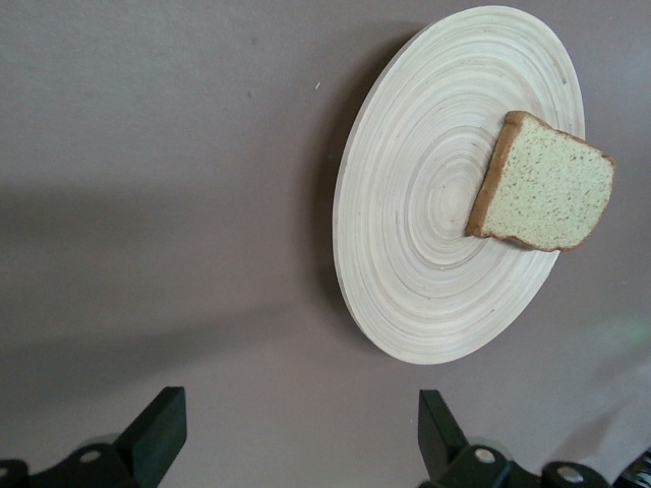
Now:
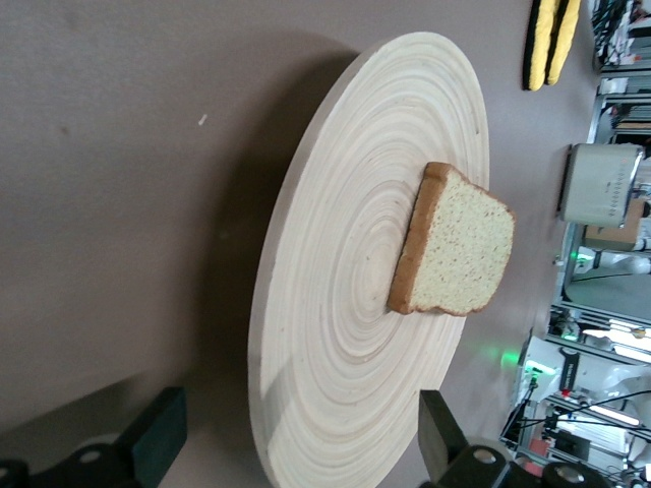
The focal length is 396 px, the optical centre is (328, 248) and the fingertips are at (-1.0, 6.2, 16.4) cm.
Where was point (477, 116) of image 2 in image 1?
[561, 67]
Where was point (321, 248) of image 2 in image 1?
[396, 169]
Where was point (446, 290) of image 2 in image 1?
[523, 223]
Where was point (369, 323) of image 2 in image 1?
[447, 240]
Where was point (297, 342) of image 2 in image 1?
[374, 230]
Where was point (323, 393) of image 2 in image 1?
[398, 277]
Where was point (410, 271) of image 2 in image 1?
[484, 202]
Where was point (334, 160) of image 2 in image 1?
[400, 106]
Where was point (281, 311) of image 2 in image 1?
[357, 199]
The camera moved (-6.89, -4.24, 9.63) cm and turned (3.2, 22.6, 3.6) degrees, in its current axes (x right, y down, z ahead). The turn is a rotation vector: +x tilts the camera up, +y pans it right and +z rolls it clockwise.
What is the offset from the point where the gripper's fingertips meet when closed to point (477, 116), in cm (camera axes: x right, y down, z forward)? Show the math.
Match in image 1: (561, 67)
Lens distortion: small
Corrected for the turn = (561, 67) rotated by (-3.2, -22.6, -3.6) degrees = (371, 106)
Parallax in x = 371 - 477 = -106 px
Pixels from centre = 371 - 328 = 43 px
Depth = (focal length * move right - pixels from centre * move ahead) / parallax = (396 * (-6.89) - 43 * 9.63) / (-106) = (-2728.44 - 414.09) / (-106) = -3142.53 / (-106) = 29.6 cm
Right of the camera = (x - centre x) * depth / focal length = (477 - 328) * 29.6 / 396 = 11.1 cm
Down from the camera = (y - centre y) * depth / focal length = (116 - 248) * 29.6 / 396 = -9.9 cm
From the fingertips = (right, down, depth) - fingertips = (11.1, -9.9, 29.6) - (-1.0, 6.2, 16.4) = (12.1, -16.1, 13.2) cm
Between the fingers? no
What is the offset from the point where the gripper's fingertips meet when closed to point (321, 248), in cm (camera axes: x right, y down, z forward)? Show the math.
Match in image 1: (396, 169)
Lens distortion: small
Corrected for the turn = (396, 169) rotated by (-3.2, -22.6, -3.6) degrees = (233, 192)
Parallax in x = 233 - 321 = -88 px
Pixels from centre = 233 - 328 = -95 px
Depth = (focal length * move right - pixels from centre * move ahead) / parallax = (396 * (-6.89) - (-95) * 9.63) / (-88) = (-2728.44 - (-914.85)) / (-88) = -1813.59 / (-88) = 20.6 cm
Right of the camera = (x - centre x) * depth / focal length = (321 - 328) * 20.6 / 396 = -0.4 cm
Down from the camera = (y - centre y) * depth / focal length = (248 - 248) * 20.6 / 396 = 0.0 cm
From the fingertips = (right, down, depth) - fingertips = (-0.4, 0.0, 20.6) - (-1.0, 6.2, 16.4) = (0.6, -6.2, 4.2) cm
Between the fingers? no
